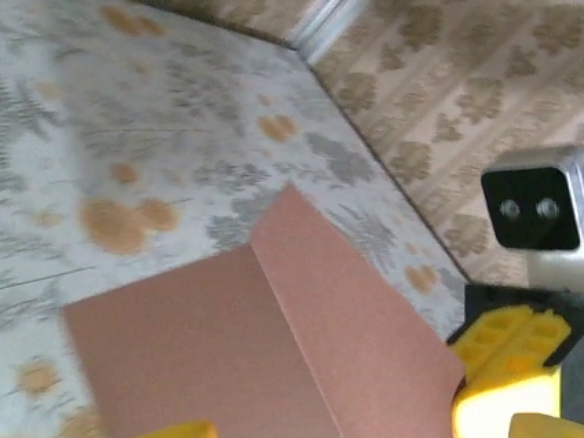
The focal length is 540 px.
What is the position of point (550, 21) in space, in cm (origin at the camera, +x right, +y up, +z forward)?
(34.0, 26.1, 68.2)

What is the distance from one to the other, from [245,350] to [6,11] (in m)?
0.404

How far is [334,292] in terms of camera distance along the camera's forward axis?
0.150 meters

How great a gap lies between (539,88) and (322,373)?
0.672m

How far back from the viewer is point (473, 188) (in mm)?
761

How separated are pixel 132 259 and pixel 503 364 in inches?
9.92

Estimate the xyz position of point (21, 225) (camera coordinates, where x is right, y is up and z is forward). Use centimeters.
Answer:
(-15.3, -0.4, 32.3)

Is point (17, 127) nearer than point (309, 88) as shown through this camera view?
Yes

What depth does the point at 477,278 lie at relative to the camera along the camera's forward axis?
0.767 meters

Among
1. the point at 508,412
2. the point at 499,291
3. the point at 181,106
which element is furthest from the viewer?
the point at 181,106

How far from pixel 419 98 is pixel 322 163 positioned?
240 mm

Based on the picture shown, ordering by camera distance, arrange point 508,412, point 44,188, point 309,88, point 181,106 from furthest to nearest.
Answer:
1. point 309,88
2. point 181,106
3. point 44,188
4. point 508,412

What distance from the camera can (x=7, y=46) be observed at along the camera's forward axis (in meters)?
0.417

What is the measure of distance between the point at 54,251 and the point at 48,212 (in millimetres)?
29

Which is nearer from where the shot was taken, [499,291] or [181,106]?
[499,291]

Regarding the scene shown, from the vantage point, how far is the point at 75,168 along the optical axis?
380 millimetres

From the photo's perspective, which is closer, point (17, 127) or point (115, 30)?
point (17, 127)

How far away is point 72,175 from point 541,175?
0.296 m

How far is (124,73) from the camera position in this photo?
0.493 meters

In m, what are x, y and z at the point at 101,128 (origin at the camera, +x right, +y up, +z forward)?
(-0.142, 0.067, 0.425)

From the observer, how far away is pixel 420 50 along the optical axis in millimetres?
788

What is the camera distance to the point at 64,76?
1.433 feet

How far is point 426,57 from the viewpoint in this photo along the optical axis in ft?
2.575
